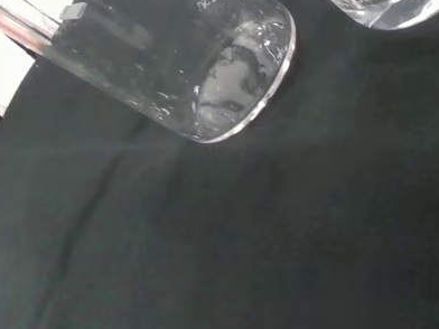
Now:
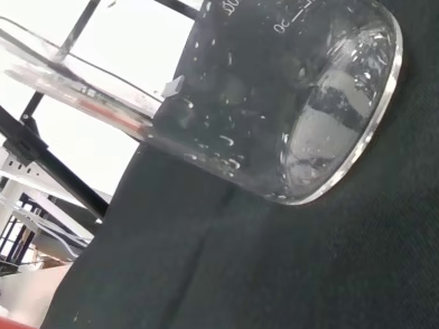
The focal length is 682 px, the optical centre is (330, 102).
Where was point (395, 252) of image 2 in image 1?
[278, 185]
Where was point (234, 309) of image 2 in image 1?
[150, 212]
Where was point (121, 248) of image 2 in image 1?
[25, 155]
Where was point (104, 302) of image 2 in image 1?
[11, 199]
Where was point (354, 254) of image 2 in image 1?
[249, 183]
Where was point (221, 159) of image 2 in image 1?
[156, 108]
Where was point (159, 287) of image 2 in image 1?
[73, 191]
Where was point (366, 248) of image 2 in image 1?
[258, 180]
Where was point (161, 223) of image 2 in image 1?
[70, 138]
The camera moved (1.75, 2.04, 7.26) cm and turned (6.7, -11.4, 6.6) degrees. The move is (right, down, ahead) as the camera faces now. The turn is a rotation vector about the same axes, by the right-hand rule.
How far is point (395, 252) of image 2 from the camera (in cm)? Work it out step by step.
Same point in image 1: (278, 185)
Lens distortion: small
Without the rotation = (278, 185) rotated by (-6.7, 11.4, -6.6) degrees = (429, 266)
Parallax in x = 429 - 395 = 34 px
Pixels from centre = 429 - 330 = 99 px
Depth = (focal length × move right - pixels from centre × move ahead) / parallax = (682 × 1.75 - 99 × 7.26) / 34 = (1193.5 - 718.74) / 34 = 474.76 / 34 = 14.0 cm
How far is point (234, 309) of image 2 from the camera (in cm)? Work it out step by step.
Same point in image 1: (150, 212)
Lens distortion: small
Without the rotation = (150, 212) rotated by (-6.7, 11.4, -6.6) degrees = (305, 304)
Parallax in x = 305 - 234 = 71 px
Pixels from centre = 305 - 330 = -25 px
Depth = (focal length × move right - pixels from centre × move ahead) / parallax = (682 × 1.75 - (-25) × 7.26) / 71 = (1193.5 - (-181.5)) / 71 = 1375 / 71 = 19.4 cm
